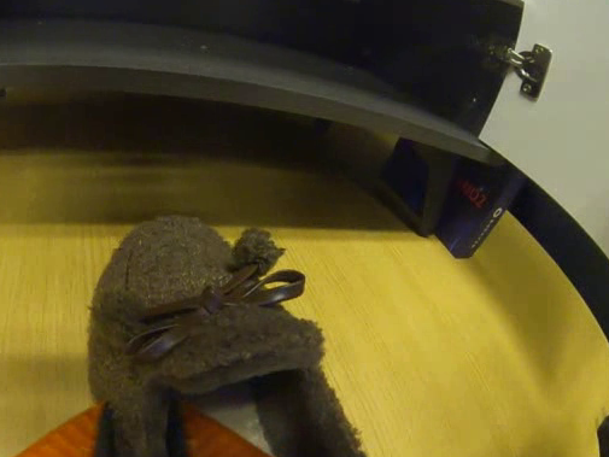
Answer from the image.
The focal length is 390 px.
Estimate the camera's range to the spot at [396, 326]. Roughly is fine.
Answer:
around 267 mm
Depth reading at the spot at [97, 229]? Roughly is fine.
Answer:
around 220 mm
Checking: how far is the spot at [167, 419] from my camera right now? Roughly is fine.
Answer:
around 113 mm
What's the depth of the spot at [446, 121] in this frame? Roughly is fine.
Answer:
around 348 mm
What distance is the spot at [51, 423] from the camera at? Roughly is fine.
Answer:
around 117 mm
How far back from the lens is the spot at [381, 74]? Roughly is fine.
Answer:
around 445 mm
Estimate how far from the lens the spot at [416, 282] is. Roughly is fine.
Answer:
around 323 mm
Estimate how far the spot at [446, 121] lies from the spot at [97, 229] in the physical scene. Roughly is fine.
Answer:
around 328 mm
